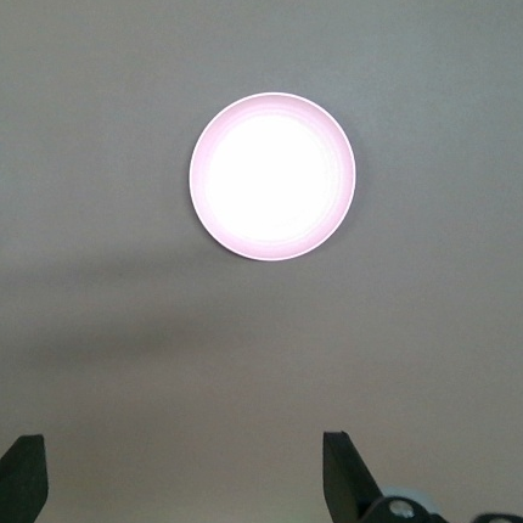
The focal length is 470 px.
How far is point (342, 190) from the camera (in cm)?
56.4
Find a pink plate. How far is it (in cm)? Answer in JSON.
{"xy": [274, 167], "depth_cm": 56.9}
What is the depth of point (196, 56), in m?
0.558
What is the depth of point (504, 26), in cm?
53.8
